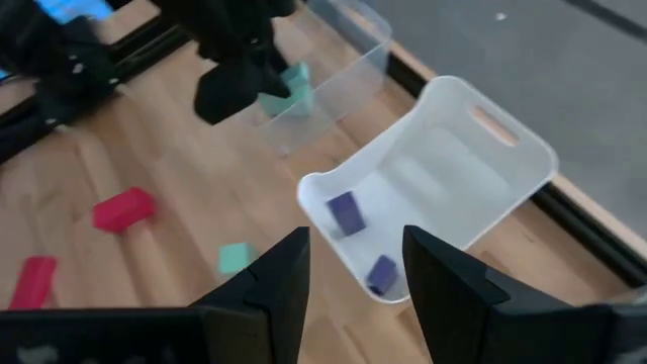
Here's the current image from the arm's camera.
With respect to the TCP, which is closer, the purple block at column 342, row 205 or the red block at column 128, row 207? purple block
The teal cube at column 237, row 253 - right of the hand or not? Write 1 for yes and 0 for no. 0
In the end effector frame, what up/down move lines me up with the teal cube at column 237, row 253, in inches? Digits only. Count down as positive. +5.2
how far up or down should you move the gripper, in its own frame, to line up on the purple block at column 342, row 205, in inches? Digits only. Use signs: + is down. +2.5
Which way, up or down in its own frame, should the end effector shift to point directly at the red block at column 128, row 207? down
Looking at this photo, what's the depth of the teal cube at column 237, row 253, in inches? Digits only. 13.5
